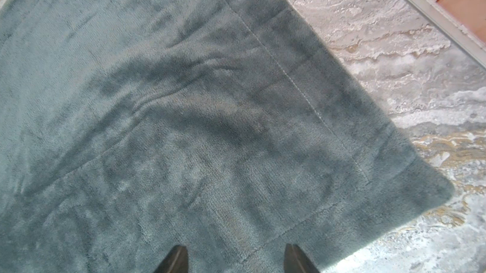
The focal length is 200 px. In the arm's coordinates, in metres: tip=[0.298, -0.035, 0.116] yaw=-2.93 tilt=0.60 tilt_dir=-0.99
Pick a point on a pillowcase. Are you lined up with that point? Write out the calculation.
Pillowcase: pixel (149, 120)
Spot straight below the gripper: (268, 207)
Offset right in the picture ≈ -0.137 m
Offset up in the picture ≈ 0.086 m
Picture right, in the arm's axes = (cos(yaw), sin(yaw)) = (cos(-2.93), sin(-2.93)) = (-0.978, -0.210)
Picture up, in the arm's axes = (-sin(yaw), cos(yaw)) = (0.210, -0.978)
Move = offset right × picture right + offset up × picture up = -0.137 × (-0.978, -0.210) + 0.086 × (0.210, -0.978) = (0.152, -0.055) m
Goal = tip + move = (0.298, -0.035) + (0.152, -0.055) = (0.450, -0.090) m
Length of the move = √(0.152² + (-0.055)²) = 0.162 m
Lined up (within 0.02 m)? 0.162 ≥ 0.02, so no
